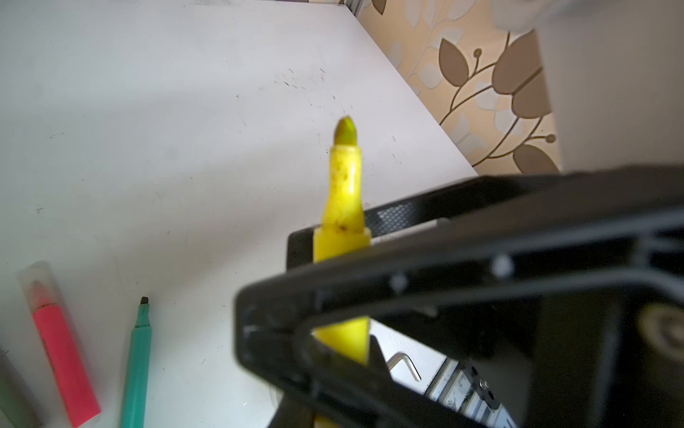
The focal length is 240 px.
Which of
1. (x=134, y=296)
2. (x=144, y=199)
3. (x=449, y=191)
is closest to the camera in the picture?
(x=449, y=191)

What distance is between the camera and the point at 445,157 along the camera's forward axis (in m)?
0.532

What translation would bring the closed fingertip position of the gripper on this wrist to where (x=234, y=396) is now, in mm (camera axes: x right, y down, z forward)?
(-102, 113, 135)

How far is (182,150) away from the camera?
1.008ft

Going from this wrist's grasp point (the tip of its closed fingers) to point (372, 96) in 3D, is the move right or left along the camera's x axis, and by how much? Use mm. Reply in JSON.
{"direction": "right", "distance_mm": 67}

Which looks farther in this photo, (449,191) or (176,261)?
(176,261)

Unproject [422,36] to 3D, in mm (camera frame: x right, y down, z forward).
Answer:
(203, -417, 599)

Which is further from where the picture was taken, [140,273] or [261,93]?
[261,93]

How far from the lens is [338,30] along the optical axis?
57.5 centimetres

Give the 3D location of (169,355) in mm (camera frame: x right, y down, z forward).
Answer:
(-161, 124, 223)

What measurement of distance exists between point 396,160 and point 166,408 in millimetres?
445

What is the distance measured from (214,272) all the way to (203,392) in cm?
10.4

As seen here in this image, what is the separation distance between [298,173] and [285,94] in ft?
0.503

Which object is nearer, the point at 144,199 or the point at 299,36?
the point at 144,199

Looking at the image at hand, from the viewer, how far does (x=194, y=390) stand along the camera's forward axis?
22.0 cm

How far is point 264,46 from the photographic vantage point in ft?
1.472

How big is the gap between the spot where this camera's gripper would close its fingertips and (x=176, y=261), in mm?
238

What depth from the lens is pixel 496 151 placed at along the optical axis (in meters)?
0.571

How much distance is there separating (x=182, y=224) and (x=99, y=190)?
0.087m

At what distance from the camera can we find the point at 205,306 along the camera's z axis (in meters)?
0.249

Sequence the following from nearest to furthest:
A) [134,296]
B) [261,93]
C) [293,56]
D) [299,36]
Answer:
[134,296]
[261,93]
[293,56]
[299,36]

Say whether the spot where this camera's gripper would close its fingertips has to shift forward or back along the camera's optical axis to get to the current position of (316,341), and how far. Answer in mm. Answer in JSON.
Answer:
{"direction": "back", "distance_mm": 47}

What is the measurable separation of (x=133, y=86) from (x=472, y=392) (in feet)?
1.958

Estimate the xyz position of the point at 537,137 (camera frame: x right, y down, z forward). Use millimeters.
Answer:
(415, -151, 506)

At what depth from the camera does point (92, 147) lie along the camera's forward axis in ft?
0.882

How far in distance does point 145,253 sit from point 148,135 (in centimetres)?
14.5

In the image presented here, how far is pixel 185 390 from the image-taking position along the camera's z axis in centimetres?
21.8
